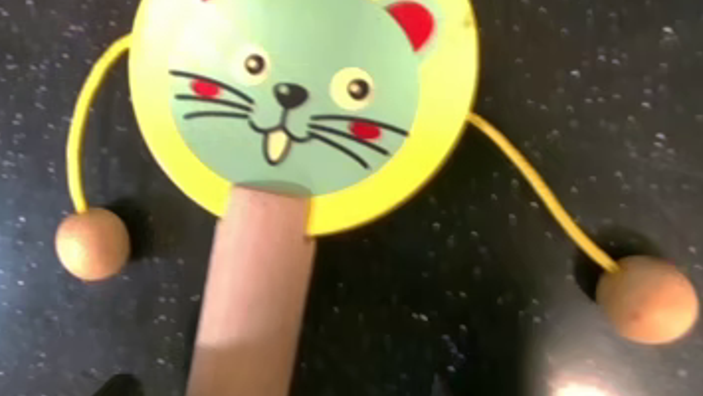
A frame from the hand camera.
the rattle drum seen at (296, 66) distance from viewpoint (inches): 3.4
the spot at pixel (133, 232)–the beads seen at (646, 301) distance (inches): 3.0
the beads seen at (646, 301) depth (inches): 3.6
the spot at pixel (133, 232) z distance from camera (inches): 4.1
